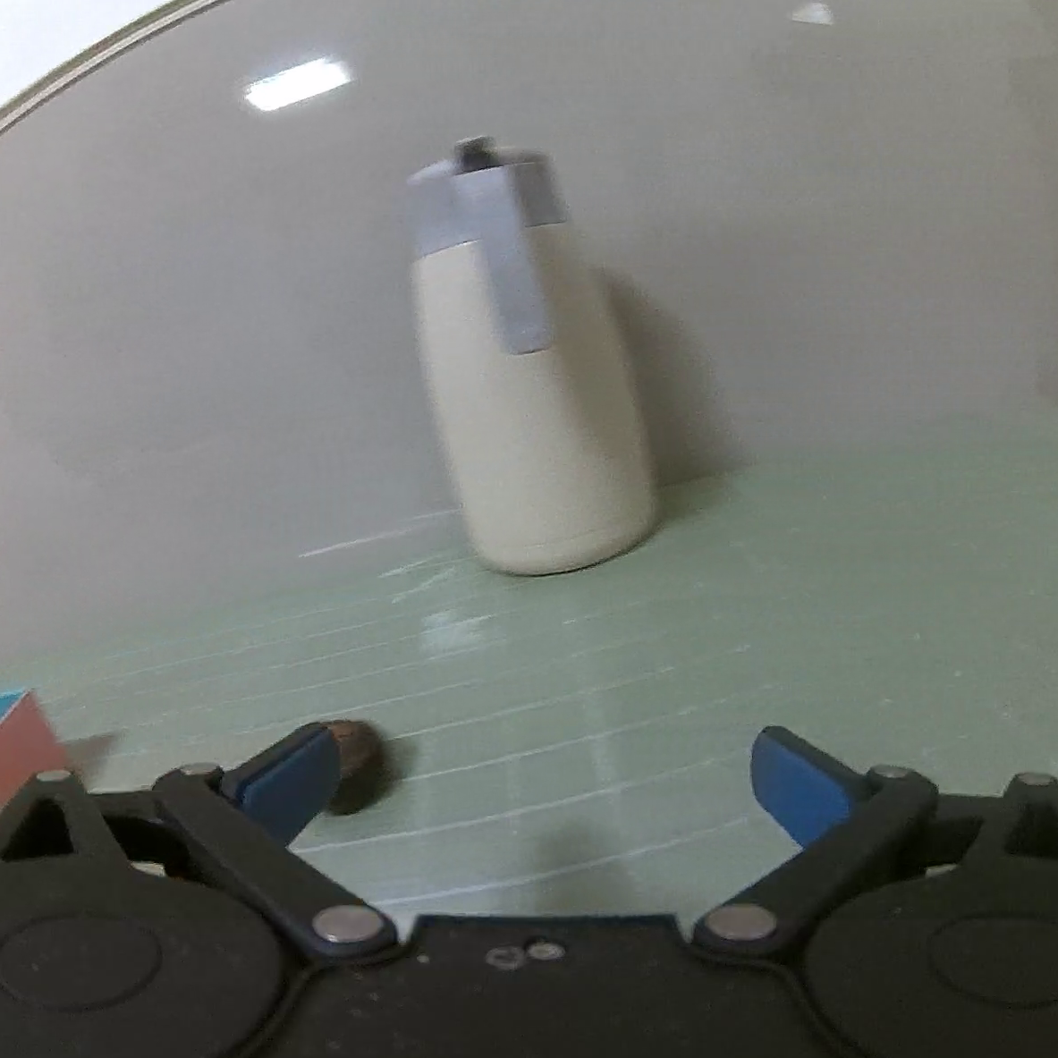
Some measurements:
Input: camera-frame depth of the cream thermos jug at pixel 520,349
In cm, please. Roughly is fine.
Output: 32 cm
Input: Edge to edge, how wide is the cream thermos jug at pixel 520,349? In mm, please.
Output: 122 mm
